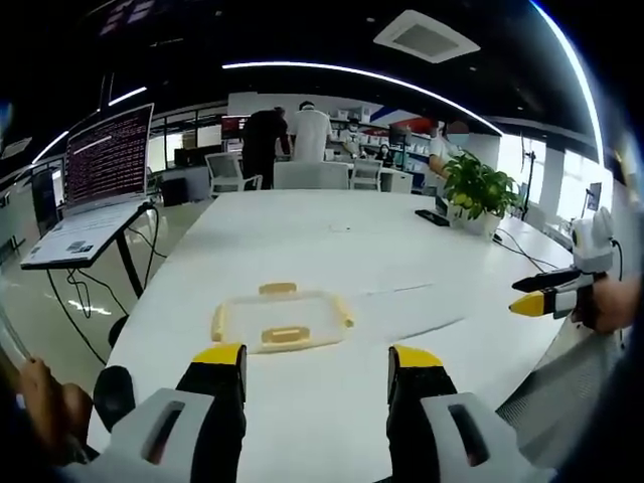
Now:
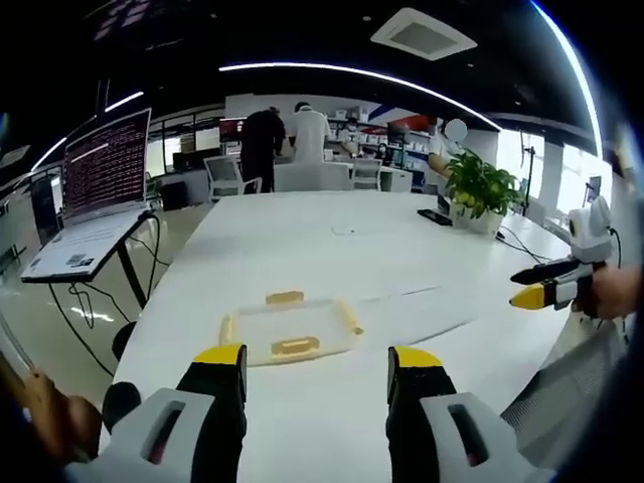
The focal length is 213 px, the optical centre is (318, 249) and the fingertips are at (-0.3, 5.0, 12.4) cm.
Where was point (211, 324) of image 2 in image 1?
[205, 312]
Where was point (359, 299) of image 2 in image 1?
[353, 293]
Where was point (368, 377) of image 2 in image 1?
[359, 369]
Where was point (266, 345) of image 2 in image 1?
[257, 334]
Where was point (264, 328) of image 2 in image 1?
[256, 317]
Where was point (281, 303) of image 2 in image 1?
[274, 293]
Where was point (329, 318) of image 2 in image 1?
[321, 310]
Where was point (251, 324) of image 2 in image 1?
[244, 312]
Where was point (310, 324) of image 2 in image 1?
[302, 315]
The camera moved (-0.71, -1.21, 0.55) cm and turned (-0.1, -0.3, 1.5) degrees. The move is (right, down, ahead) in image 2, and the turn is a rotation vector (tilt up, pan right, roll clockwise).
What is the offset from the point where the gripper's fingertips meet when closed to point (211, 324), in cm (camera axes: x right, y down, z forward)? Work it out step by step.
Match in image 1: (205, 312)
Lens distortion: noticeable, but triangulation still works here
Without the rotation = (205, 312) rotated by (0.1, 0.3, -1.5) degrees = (208, 314)
Disparity in y = 314 - 324 = -10 px
Pixels from centre = 314 - 249 = 65 px
Depth = (focal length * move down - pixels from centre * move ahead) / disparity = (213 * (-1.21) - 65 * 0.55) / (-10) = (-257.73 - 35.75) / (-10) = -293.48 / (-10) = 29.3 cm
Right of the camera: about -17.0 cm
Down from the camera: about 11.9 cm
From the fingertips = (right, down, depth) - fingertips = (-17.0, 11.9, 29.3) - (-0.3, 5.0, 12.4) = (-16.7, 6.9, 16.9) cm
Would closing now pinch that exact spot? no
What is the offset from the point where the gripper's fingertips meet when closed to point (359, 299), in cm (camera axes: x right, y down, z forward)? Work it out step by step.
Match in image 1: (353, 293)
Lens distortion: small
Without the rotation = (353, 293) rotated by (0.1, 0.3, -1.5) degrees = (355, 292)
Disparity in y = 292 - 299 = -7 px, too small to triangulate
Depth by eye: about 36.6 cm
Right of the camera: about 7.2 cm
Down from the camera: about 8.8 cm
From the fingertips = (right, down, depth) - fingertips = (7.2, 8.8, 36.6) - (-0.3, 5.0, 12.4) = (7.5, 3.8, 24.2) cm
Would closing now pinch that exact spot? no
